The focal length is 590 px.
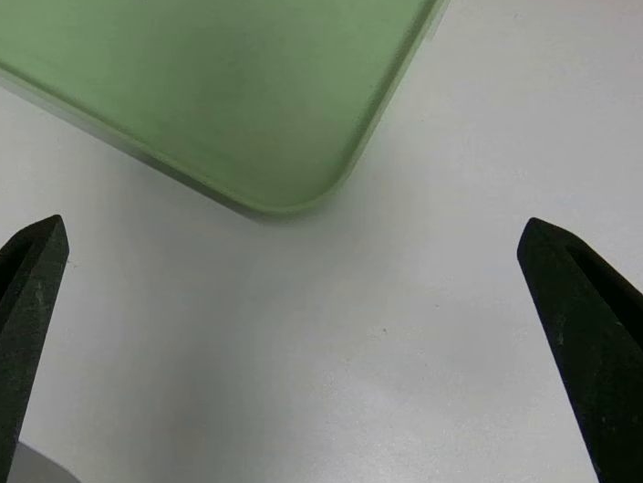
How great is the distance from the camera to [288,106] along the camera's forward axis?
0.910 ft

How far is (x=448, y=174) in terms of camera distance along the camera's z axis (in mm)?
282

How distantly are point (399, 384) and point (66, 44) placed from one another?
22.2 centimetres

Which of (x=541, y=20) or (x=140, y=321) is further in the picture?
(x=541, y=20)

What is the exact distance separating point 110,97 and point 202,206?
0.224 ft

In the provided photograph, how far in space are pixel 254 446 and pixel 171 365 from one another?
0.051 meters

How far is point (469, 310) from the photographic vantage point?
27.5 cm

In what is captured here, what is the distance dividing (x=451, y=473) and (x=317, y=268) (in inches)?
4.20

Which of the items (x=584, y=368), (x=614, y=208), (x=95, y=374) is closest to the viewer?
(x=584, y=368)

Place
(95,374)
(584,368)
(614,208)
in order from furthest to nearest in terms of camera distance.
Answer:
(614,208), (95,374), (584,368)

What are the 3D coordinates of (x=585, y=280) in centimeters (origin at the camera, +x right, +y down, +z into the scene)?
(4.2, 0.6, 10.1)

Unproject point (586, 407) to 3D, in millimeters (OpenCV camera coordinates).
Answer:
(41, 26, 98)

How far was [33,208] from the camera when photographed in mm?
262

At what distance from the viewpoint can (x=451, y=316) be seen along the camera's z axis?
274 mm

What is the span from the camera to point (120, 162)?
0.269m

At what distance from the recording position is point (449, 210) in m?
0.280

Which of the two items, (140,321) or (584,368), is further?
(140,321)

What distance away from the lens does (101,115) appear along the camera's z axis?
10.58 inches

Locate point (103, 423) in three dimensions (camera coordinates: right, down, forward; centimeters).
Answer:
(-9.8, 8.2, 25.4)

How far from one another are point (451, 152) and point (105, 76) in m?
0.165

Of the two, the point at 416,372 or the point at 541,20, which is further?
the point at 541,20

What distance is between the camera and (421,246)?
27.6 cm

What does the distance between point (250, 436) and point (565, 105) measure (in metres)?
0.208
